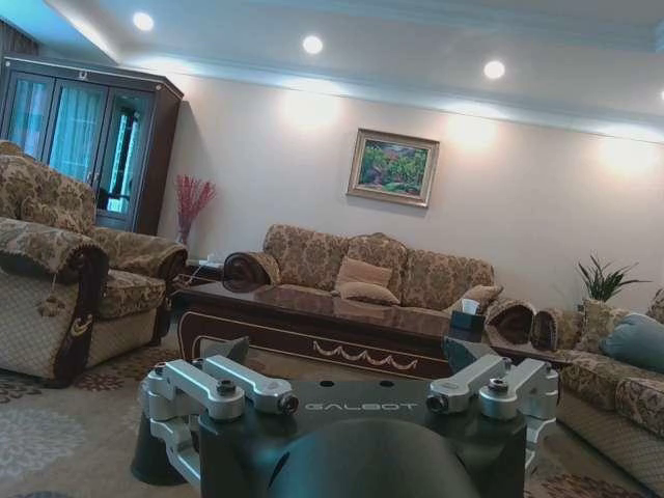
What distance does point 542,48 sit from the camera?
3047mm

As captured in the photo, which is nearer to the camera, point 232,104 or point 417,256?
point 417,256

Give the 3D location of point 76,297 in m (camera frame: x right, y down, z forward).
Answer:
(-1.087, 0.199, 1.756)

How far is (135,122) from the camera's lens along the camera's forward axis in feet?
12.338

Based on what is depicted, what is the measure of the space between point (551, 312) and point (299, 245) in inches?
80.86

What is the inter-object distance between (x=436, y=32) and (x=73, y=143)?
336.6 cm

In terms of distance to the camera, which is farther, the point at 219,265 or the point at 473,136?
the point at 473,136

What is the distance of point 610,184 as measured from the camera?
3774mm

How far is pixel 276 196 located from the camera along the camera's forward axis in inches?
157.87

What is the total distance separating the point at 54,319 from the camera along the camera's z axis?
1.705m

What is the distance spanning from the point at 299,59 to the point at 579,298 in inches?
134.13

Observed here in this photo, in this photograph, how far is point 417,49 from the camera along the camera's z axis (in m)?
3.346

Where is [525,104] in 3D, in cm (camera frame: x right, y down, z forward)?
(189.1, -140.2, 384.0)

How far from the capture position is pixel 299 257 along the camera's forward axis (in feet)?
11.967

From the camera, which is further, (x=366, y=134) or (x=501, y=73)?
(x=366, y=134)

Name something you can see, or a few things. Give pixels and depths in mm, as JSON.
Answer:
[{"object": "bin", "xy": [156, 457], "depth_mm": 1234}, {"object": "coffee table", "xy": [332, 327], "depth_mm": 1784}]

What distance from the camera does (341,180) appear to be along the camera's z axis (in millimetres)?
3970

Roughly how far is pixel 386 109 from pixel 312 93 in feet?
2.436
